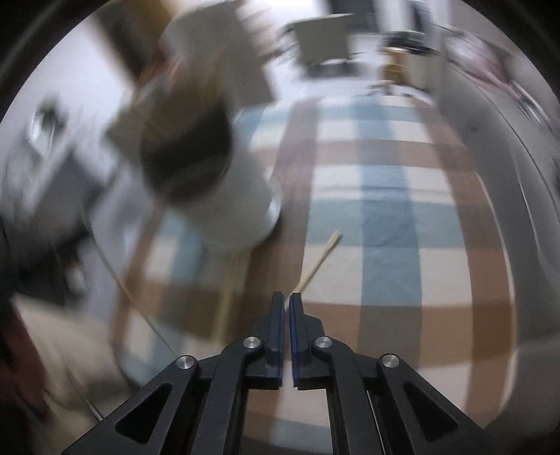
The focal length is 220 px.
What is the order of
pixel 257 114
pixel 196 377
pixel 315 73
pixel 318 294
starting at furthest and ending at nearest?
pixel 315 73 → pixel 257 114 → pixel 318 294 → pixel 196 377

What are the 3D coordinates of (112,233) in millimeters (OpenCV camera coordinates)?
(-1049, -63, 996)

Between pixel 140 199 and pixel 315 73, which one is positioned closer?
pixel 140 199

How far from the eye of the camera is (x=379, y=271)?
197 mm

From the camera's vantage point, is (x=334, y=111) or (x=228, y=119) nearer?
(x=228, y=119)

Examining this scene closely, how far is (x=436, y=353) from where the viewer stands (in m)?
0.14

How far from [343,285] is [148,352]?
0.26 m

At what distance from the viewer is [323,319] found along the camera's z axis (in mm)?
192

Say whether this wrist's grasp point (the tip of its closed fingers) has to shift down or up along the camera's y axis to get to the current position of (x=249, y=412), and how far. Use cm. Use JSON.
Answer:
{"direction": "down", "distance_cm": 13.1}

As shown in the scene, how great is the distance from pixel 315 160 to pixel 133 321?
0.36m

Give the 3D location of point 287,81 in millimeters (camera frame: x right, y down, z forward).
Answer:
(19, -1216, 1285)

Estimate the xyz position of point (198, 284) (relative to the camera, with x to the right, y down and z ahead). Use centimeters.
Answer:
(-10.6, 5.0, 24.6)

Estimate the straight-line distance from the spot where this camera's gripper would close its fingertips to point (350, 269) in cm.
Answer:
10.1

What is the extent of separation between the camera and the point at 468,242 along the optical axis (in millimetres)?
177

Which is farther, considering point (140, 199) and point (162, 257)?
point (140, 199)

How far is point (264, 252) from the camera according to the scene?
0.794 feet

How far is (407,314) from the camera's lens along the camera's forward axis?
0.558 ft

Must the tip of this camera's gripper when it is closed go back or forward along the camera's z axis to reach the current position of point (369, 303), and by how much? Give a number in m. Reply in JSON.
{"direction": "forward", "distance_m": 0.057}

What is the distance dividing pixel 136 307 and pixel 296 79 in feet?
5.56

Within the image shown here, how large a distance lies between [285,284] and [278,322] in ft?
0.42

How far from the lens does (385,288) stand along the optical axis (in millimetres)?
188

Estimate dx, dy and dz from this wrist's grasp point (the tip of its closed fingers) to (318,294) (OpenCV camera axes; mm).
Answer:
(31, 13, 75)

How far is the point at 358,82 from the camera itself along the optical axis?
105.5cm

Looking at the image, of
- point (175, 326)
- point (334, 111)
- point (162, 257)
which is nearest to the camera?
point (175, 326)

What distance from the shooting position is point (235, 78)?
2.304ft

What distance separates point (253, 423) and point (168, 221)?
12.39 inches

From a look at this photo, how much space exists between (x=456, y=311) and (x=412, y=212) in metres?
0.12
